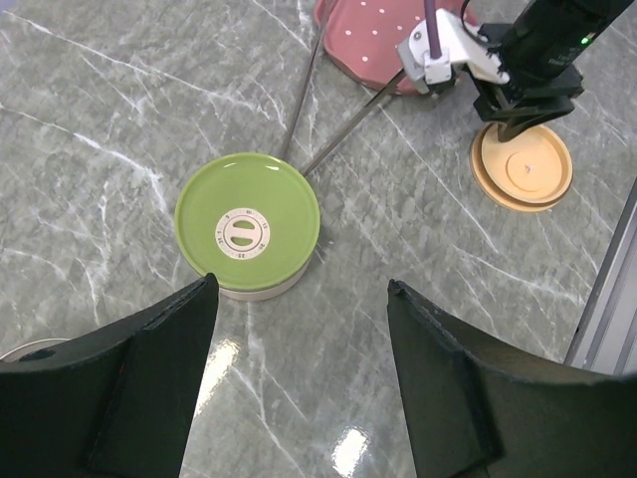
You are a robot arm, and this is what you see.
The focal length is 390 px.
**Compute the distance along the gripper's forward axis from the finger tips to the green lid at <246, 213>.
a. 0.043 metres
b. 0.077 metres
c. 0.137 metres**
c.

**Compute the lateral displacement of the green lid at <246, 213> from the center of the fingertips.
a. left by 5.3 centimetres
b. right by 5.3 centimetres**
a.

